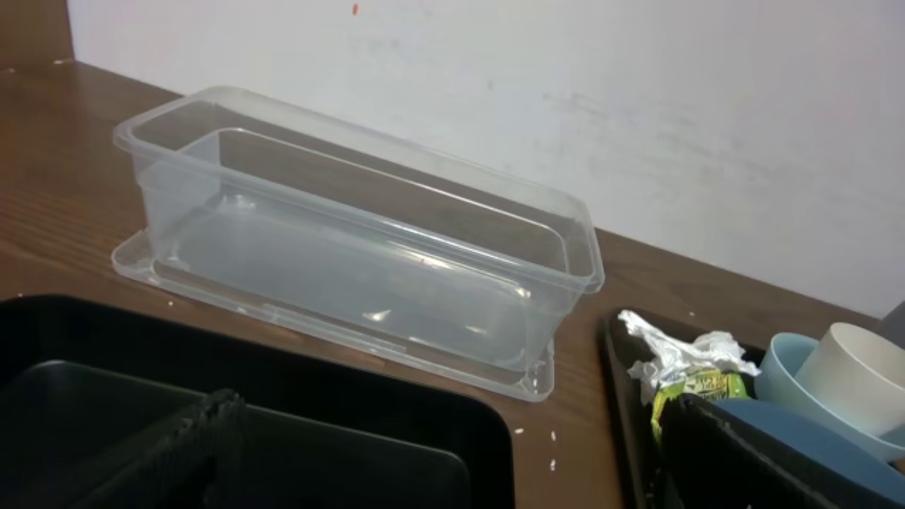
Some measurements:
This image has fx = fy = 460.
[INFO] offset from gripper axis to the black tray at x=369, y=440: 5cm to the left, then 14cm down
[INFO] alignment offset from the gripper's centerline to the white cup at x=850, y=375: 29cm to the right, then 15cm down
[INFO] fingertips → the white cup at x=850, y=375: 38cm
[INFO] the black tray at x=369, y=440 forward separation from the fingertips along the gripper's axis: 12cm
